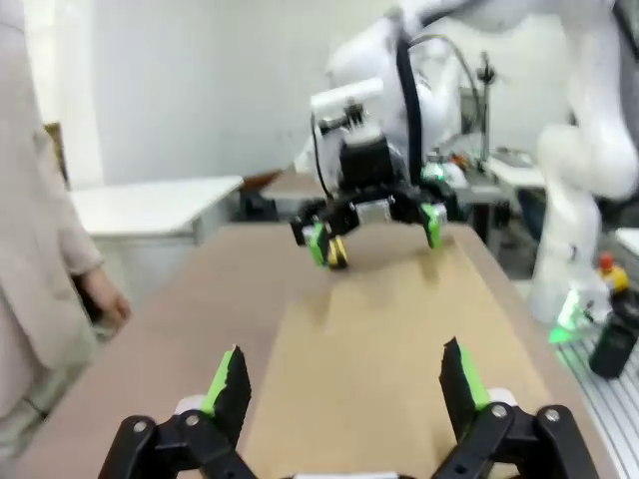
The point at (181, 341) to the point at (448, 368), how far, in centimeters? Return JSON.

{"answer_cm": 39.8}

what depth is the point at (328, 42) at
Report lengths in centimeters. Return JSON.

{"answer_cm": 271.0}

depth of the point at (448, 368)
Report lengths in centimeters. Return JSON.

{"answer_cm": 12.8}

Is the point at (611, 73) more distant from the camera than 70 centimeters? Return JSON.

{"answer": false}

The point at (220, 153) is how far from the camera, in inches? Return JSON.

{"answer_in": 119.2}

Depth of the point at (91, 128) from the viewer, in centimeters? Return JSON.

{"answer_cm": 147.9}

